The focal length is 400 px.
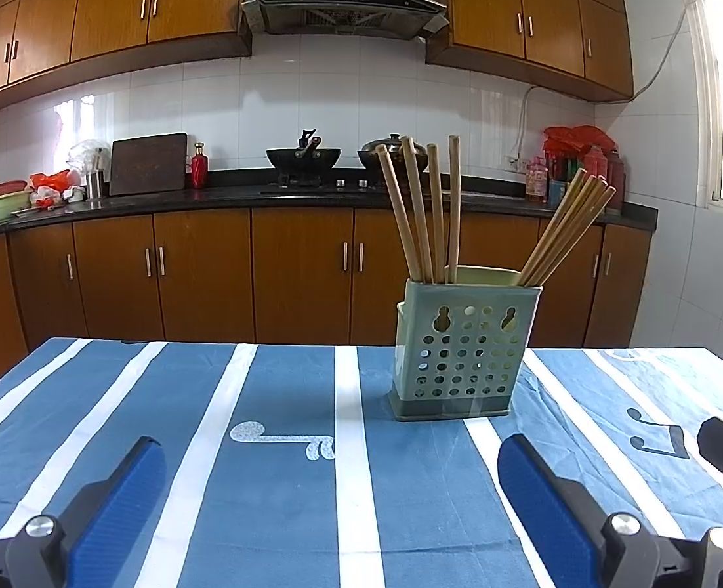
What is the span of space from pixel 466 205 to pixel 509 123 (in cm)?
88.5

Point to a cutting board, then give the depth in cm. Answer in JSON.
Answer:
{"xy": [147, 165], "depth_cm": 175.3}

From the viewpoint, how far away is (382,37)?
1805mm

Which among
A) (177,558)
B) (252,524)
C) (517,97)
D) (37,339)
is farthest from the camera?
(517,97)

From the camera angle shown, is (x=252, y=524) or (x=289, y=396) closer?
(x=252, y=524)

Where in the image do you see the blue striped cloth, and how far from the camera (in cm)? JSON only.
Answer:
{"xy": [268, 493], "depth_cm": 28.0}

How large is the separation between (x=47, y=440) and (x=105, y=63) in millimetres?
1936

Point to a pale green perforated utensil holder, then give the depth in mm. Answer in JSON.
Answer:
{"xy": [463, 355], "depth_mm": 376}

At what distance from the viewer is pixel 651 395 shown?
1.466 feet

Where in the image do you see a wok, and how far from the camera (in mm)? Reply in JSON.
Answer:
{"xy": [302, 158], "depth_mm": 1551}

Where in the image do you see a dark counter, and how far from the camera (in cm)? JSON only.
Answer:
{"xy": [235, 201], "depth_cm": 140.8}

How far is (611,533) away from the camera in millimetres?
61

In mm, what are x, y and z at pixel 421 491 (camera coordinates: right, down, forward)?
(50, 157, 294)

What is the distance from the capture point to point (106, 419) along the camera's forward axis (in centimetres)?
34.0

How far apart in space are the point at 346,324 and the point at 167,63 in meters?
1.600

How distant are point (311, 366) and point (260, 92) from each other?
177.9 cm

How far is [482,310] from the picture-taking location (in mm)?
360

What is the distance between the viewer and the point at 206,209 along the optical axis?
139.6cm

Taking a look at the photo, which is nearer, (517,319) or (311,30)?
(517,319)

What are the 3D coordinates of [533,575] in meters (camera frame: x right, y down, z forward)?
(0.122, 0.187, 0.207)

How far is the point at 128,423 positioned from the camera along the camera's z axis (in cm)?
33.9

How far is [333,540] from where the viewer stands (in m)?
0.240
